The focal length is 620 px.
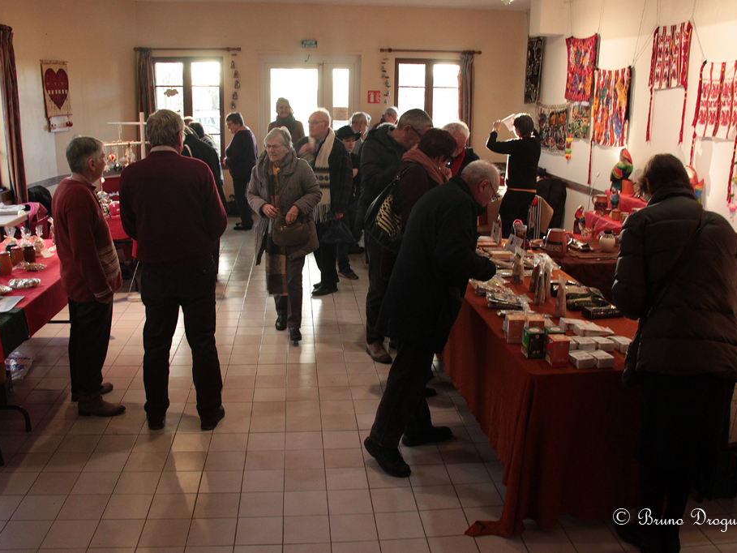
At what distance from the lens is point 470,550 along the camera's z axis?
8.20 ft

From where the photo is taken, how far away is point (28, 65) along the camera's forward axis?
7062 millimetres

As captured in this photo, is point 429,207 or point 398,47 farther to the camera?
point 398,47

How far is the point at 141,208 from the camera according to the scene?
120 inches

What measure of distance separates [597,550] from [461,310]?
4.56 feet

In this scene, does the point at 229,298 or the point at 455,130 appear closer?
the point at 455,130

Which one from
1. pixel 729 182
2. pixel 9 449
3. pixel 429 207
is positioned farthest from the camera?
pixel 729 182

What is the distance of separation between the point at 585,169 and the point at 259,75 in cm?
523

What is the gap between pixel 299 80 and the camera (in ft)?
32.6

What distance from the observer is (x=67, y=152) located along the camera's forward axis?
3.22 m

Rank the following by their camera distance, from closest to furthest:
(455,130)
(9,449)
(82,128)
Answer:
1. (9,449)
2. (455,130)
3. (82,128)

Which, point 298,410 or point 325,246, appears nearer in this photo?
point 298,410

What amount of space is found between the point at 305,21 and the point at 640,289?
28.4 feet

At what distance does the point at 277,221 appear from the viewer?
444cm

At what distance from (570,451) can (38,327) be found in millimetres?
2814

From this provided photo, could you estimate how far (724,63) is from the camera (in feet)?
16.6

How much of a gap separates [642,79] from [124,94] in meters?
7.33

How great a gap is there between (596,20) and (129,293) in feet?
20.2

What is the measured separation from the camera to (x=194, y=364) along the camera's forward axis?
133 inches

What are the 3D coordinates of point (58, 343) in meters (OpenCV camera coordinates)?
(-2.32, 0.50, 4.62)

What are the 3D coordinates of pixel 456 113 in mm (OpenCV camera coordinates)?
(1453, -2688, 10244)

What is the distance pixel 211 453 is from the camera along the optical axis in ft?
10.4

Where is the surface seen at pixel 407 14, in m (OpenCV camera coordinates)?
(0.61, -4.12, 9.77)
